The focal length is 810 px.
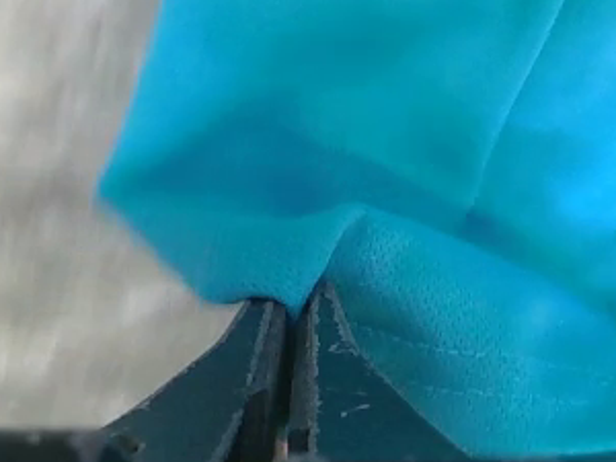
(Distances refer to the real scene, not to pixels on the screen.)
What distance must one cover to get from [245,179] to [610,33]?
0.109 metres

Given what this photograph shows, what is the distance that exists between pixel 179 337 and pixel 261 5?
0.101 meters

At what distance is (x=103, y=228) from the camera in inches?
8.39

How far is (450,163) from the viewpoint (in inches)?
8.75

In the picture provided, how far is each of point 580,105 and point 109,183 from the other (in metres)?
0.132

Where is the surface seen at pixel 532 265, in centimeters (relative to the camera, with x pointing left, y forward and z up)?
(-6.9, 24.7, -1.1)

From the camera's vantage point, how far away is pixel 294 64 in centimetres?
20.0

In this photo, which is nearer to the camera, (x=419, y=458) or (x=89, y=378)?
(x=419, y=458)

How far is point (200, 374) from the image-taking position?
9.9cm

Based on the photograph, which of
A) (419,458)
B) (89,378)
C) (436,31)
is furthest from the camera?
(89,378)

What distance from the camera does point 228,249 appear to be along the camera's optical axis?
16.9 cm

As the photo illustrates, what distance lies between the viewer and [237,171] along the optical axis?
0.667 feet

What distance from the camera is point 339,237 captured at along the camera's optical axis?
16.9 cm

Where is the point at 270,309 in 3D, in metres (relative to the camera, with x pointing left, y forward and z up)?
(0.006, 0.127, -0.012)

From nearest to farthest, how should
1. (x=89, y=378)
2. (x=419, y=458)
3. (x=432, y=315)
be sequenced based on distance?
1. (x=419, y=458)
2. (x=432, y=315)
3. (x=89, y=378)

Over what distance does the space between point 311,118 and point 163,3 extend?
0.154 ft

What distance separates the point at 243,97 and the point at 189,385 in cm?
11.7

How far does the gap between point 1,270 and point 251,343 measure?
12.5 cm

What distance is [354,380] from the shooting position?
96 mm

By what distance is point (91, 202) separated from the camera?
208mm

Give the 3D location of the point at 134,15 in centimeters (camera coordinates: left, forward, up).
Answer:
(4.0, 18.6, 5.0)

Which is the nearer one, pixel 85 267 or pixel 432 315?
pixel 432 315
